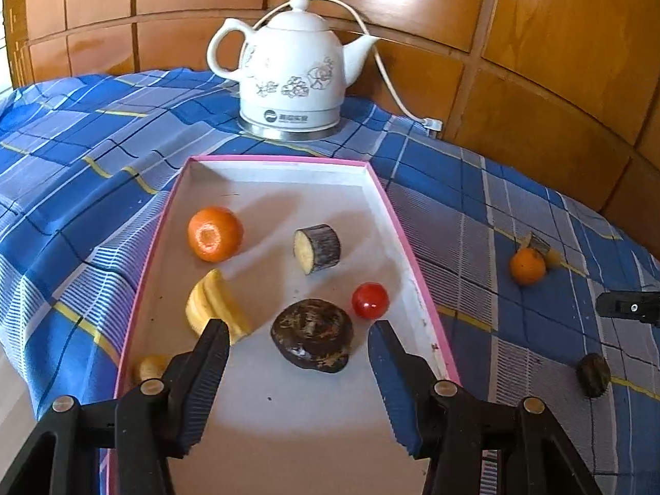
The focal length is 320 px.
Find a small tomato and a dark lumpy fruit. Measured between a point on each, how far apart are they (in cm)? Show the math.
Small tomato: pixel (370, 299), depth ~ 20.2 cm
Dark lumpy fruit: pixel (313, 335), depth ~ 17.2 cm
Gap in the image plane ~ 4.2 cm
Depth gap = 20.2 - 17.2 = 3.0 cm
Straight-line distance = sqrt(gap in the image plane**2 + depth gap**2) = sqrt(4.2**2 + 3.0**2) = 5.2 cm
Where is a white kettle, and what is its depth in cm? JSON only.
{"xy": [292, 70], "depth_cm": 34.5}
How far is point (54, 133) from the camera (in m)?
0.413
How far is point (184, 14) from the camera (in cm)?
53.2
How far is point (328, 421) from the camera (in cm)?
16.1
